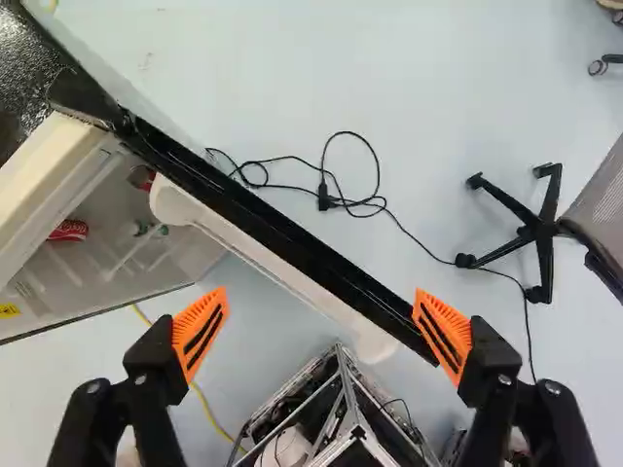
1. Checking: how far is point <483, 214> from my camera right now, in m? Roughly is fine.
1.09 metres
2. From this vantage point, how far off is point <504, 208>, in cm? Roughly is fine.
109 centimetres
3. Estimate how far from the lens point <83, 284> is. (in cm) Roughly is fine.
56 centimetres
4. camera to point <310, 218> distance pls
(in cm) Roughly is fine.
106 centimetres
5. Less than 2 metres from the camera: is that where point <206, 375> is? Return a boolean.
true
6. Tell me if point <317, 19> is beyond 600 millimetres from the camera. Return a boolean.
true
